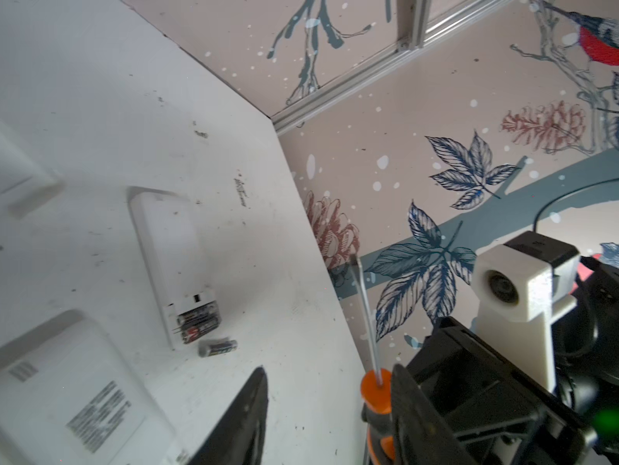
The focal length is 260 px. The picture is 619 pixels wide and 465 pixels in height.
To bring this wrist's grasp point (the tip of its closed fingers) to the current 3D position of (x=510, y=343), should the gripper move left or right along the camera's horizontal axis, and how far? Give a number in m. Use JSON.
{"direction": "right", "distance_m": 0.124}

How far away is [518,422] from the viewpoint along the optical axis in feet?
0.445

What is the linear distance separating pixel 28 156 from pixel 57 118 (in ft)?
0.147

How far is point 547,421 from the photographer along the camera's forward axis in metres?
0.142

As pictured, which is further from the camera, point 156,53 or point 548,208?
point 548,208

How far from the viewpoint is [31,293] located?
0.161m

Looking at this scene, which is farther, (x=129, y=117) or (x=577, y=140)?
(x=577, y=140)

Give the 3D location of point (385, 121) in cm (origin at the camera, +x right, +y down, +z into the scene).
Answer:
(20.5, -27.9, 68.1)

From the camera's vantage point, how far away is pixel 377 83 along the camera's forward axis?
68.6 cm

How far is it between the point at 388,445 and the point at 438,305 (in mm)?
608

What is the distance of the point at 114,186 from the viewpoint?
0.757 ft

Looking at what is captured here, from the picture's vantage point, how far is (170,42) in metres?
0.388

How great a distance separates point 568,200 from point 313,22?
669mm

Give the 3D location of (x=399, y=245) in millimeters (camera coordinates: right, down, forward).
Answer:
(245, 30, 684)

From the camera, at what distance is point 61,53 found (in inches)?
9.07

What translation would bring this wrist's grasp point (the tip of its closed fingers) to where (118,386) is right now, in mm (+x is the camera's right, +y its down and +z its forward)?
(-119, 37, 71)

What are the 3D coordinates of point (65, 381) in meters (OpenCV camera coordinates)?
(-0.126, 0.072, 0.147)

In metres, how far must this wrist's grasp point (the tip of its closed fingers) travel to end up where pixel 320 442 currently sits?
0.349

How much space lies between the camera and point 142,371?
19.8cm

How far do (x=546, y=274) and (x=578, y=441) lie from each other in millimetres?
87

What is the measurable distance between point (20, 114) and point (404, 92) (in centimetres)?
70.4

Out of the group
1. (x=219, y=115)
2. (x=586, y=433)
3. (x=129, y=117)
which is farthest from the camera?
(x=219, y=115)

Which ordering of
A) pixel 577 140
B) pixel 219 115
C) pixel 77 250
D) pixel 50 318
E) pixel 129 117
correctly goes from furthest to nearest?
pixel 577 140 → pixel 219 115 → pixel 129 117 → pixel 77 250 → pixel 50 318

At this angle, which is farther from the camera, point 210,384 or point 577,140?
point 577,140

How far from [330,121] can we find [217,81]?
339mm

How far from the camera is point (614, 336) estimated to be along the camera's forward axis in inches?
6.40

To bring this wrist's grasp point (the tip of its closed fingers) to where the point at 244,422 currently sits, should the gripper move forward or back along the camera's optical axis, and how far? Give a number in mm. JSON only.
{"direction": "back", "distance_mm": 24}
